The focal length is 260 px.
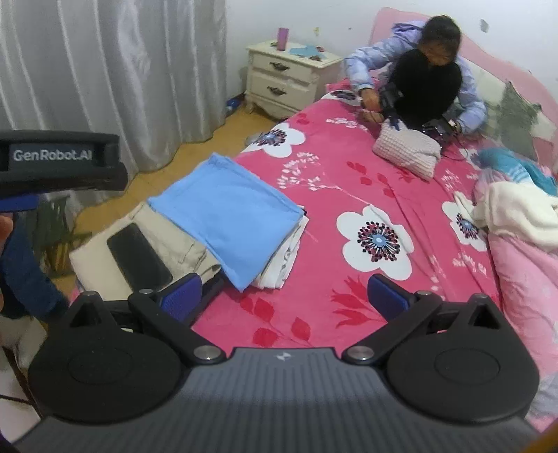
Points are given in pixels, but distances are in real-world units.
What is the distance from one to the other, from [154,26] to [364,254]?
4.958 ft

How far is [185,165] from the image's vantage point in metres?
1.552

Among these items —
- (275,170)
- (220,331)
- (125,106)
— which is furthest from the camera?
(125,106)

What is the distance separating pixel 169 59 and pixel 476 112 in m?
1.676

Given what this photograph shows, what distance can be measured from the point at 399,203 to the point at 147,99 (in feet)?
4.603

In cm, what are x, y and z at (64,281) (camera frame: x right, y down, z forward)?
(-109.6, 29.0, 97.4)

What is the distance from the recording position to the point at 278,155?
2.816 feet

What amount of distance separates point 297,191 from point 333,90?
87.3 centimetres

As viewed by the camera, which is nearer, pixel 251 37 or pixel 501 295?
pixel 501 295

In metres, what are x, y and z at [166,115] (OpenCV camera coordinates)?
(-0.718, -0.698, 1.437)

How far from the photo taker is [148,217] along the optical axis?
0.493m

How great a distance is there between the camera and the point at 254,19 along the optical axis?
150.2 cm

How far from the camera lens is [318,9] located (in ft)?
4.572

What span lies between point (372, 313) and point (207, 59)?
169.7cm

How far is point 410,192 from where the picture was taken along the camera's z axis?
82.3cm

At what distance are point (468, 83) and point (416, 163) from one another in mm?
543

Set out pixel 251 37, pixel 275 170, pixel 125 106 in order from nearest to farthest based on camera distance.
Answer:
pixel 275 170, pixel 125 106, pixel 251 37

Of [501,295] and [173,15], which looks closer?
[501,295]

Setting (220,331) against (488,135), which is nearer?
(220,331)

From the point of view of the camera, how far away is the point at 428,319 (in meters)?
0.071

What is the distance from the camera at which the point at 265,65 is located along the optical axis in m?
1.565

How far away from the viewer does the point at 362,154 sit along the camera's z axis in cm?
92.7

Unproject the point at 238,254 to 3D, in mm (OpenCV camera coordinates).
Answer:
(-83, 58, 527)
